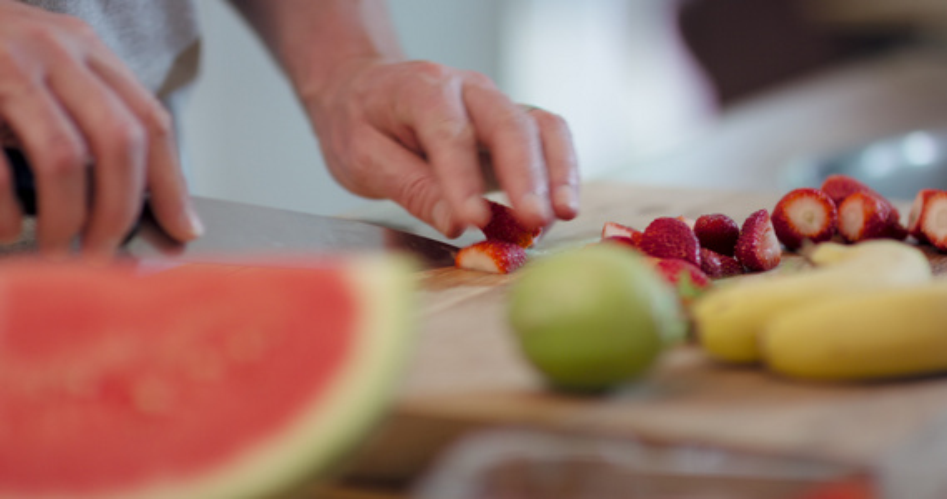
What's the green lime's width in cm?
approx. 5.0 cm
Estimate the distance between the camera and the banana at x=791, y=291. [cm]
approx. 63.5 cm
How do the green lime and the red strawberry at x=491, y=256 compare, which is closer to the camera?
the green lime
